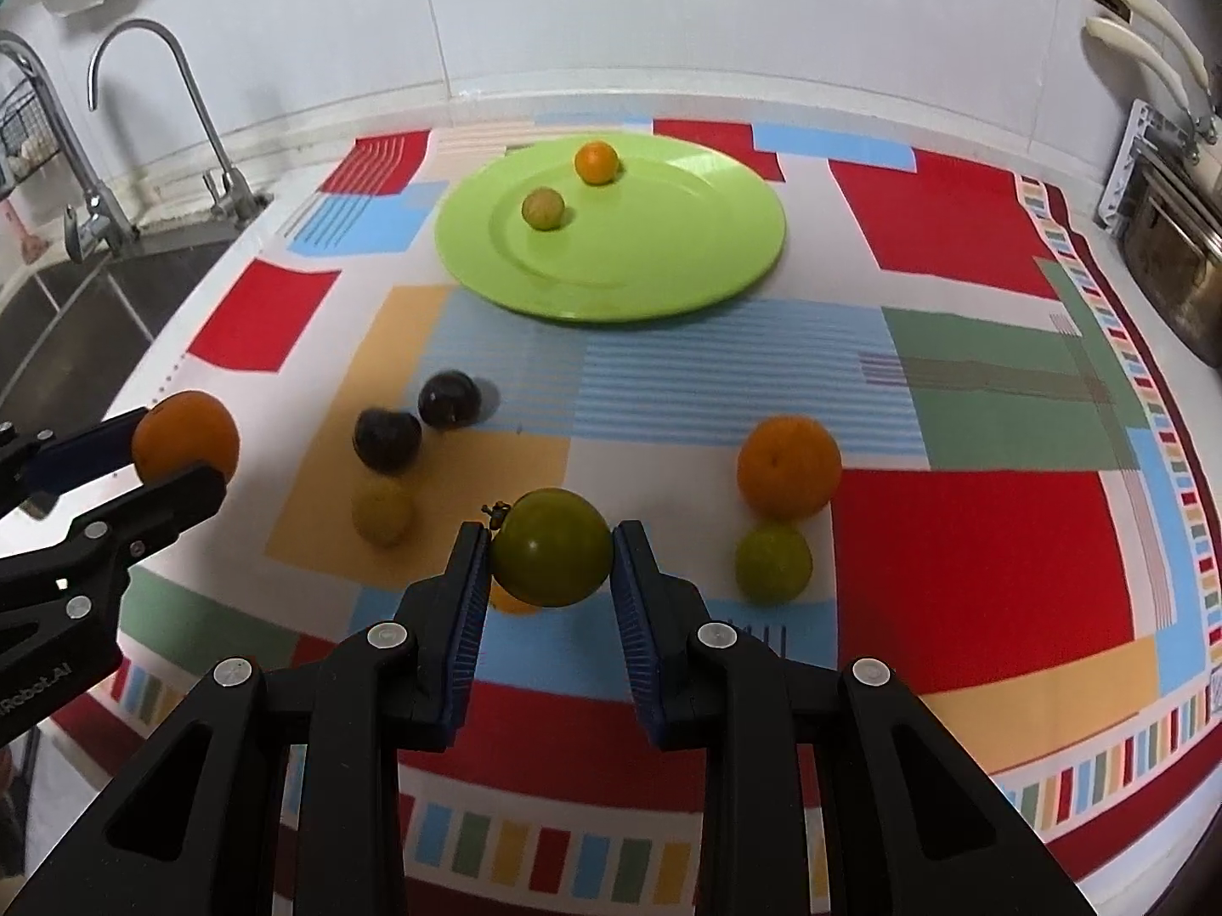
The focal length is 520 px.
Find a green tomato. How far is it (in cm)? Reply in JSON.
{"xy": [553, 545], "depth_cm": 10.8}
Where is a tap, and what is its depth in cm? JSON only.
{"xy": [237, 204], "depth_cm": 44.1}
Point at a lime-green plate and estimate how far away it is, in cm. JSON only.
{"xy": [686, 227], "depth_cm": 31.0}
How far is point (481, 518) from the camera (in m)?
0.206
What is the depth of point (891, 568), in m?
0.167
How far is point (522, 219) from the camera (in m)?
0.333
